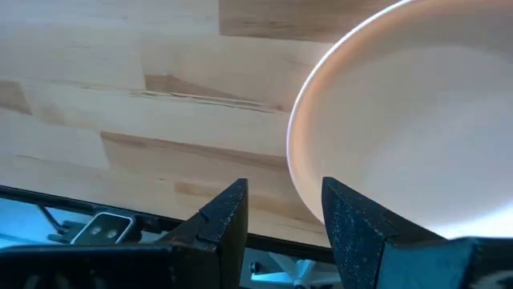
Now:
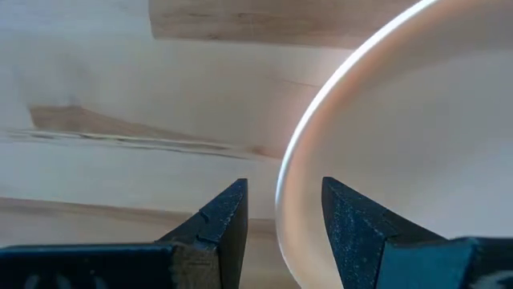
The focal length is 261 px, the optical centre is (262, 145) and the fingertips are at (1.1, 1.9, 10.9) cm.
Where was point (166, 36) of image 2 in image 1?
[228, 35]
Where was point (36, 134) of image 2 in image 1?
[146, 92]
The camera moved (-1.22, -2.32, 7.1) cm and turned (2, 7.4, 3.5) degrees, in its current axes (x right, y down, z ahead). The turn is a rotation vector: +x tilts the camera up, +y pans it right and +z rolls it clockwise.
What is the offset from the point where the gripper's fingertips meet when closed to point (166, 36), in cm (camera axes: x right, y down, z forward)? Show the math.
Match in image 1: (228, 35)
Lens distortion: small, but there's too little parallax to triangulate reliably
Depth ≈ 10.2 cm
Right of the camera = (x - centre x) × depth / focal length = (166 - 262) × 10.2 / 261 = -3.8 cm
Down from the camera = (y - centre y) × depth / focal length = (36 - 145) × 10.2 / 261 = -4.3 cm
Offset = (right, down, depth) - fingertips = (-3.8, -4.3, 10.2) - (1.1, 1.9, 10.9) = (-4.9, -6.2, -0.7) cm
Would closing now pinch that exact spot? no
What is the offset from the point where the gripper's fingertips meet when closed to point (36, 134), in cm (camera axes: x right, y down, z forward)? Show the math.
Match in image 1: (146, 92)
Lens distortion: small
With the camera's turn undone = (146, 92) rotated by (-2, -7.4, -3.5) degrees = (101, 107)
Shift in x = 101 - 36 = 65 px
Pixels from centre = 101 - 262 = -161 px
Depth = (focal length × move right - pixels from centre × move ahead) / shift = (261 × (-1.22) - (-161) × 7.1) / 65 = (-318.42 - (-1143.1)) / 65 = 824.68 / 65 = 12.7 cm
Right of the camera ≈ -11.2 cm
Down from the camera ≈ -0.5 cm
Offset = (right, down, depth) - fingertips = (-11.2, -0.5, 12.7) - (1.1, 1.9, 10.9) = (-12.3, -2.4, 1.8) cm
Would closing now pinch that exact spot? no
